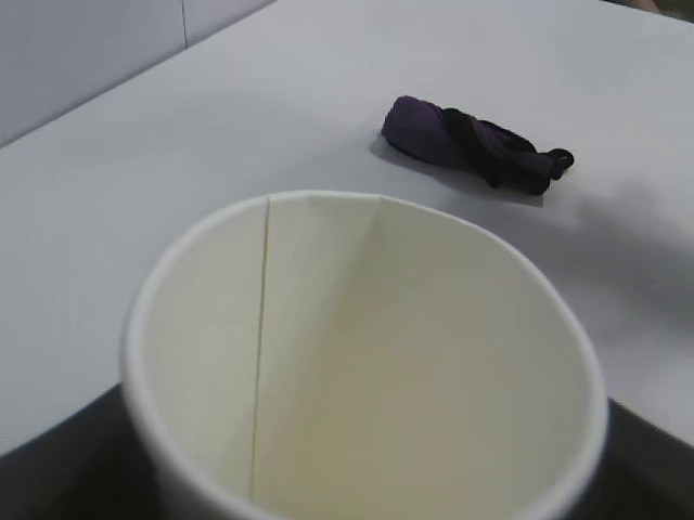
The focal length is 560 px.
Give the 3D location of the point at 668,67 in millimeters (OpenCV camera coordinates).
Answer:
(267, -151, 480)

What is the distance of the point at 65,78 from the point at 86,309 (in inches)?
8.13

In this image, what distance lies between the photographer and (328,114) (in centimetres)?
38.9

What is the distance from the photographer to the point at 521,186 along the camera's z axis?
33.3cm

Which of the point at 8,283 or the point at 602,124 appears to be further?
the point at 602,124

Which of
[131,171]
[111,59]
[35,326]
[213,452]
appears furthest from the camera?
[111,59]

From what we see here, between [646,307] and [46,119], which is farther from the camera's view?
[46,119]

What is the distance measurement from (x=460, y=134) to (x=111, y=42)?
0.888ft

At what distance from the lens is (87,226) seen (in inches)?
12.13

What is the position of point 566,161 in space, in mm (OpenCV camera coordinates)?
(130, -51, 344)

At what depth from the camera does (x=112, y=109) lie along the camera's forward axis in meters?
0.39

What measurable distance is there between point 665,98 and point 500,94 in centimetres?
13.3

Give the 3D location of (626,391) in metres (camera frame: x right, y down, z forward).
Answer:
(0.124, 0.067, 0.256)

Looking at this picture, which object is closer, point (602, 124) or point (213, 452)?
point (213, 452)

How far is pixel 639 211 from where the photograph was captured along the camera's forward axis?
341mm

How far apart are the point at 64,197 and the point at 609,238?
12.41 inches

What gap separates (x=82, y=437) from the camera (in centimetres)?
8.0

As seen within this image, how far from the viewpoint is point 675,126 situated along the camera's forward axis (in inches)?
16.15

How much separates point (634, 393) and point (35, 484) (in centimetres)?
25.4

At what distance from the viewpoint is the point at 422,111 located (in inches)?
13.30

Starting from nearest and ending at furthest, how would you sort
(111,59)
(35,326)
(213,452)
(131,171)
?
(213,452) < (35,326) < (131,171) < (111,59)

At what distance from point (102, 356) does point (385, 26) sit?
382mm

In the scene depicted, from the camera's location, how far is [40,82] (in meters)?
0.38
